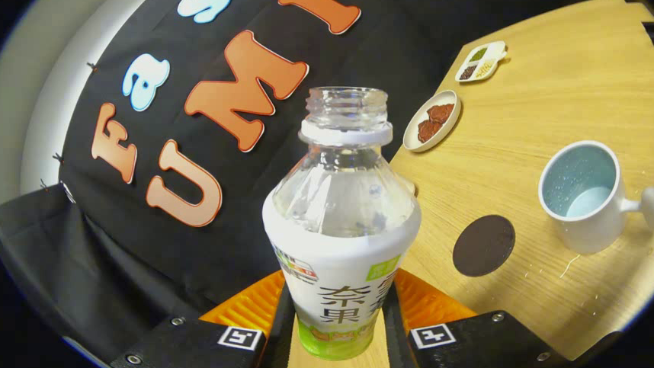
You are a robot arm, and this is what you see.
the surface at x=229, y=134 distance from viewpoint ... 0.701 m
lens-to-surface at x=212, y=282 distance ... 0.830 m
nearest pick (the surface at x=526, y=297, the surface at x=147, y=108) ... the surface at x=526, y=297
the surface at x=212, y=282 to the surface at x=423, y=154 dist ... 0.898 m
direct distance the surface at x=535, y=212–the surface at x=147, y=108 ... 1.043 m
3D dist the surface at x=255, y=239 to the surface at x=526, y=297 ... 0.762 m
